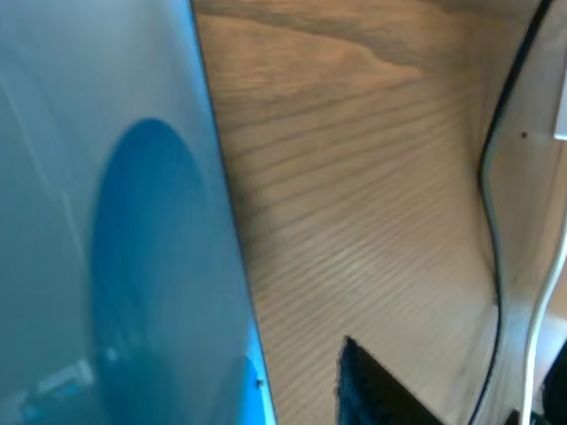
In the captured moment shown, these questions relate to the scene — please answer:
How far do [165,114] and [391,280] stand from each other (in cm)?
12.3

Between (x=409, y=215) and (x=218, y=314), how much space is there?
9.8cm

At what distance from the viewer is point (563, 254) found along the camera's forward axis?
13.77 inches

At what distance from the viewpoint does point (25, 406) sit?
71 millimetres

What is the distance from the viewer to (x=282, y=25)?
98mm

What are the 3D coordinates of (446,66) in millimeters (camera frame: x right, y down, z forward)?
(62, -55, 165)

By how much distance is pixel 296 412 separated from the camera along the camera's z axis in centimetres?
14.2

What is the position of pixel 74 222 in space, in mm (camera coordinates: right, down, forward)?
(-37, 2, 71)

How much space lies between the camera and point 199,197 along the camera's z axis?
91mm

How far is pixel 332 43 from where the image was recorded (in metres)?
0.11

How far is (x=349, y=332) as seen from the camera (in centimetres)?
15.7

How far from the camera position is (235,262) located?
0.10 m

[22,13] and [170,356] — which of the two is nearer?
[22,13]

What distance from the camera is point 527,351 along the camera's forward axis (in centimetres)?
39.6

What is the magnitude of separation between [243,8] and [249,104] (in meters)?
0.02

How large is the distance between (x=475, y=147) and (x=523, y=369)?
309 millimetres

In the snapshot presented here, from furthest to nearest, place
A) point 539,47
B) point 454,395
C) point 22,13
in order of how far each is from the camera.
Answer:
point 454,395
point 539,47
point 22,13

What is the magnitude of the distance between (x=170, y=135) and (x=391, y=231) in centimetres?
10.5

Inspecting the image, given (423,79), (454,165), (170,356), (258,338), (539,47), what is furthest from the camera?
(539,47)

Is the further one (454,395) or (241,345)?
(454,395)

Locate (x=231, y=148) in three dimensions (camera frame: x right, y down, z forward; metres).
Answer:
(-0.012, -0.014, 0.095)

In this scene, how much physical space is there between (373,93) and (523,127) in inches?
6.70

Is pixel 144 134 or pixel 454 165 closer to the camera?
pixel 144 134
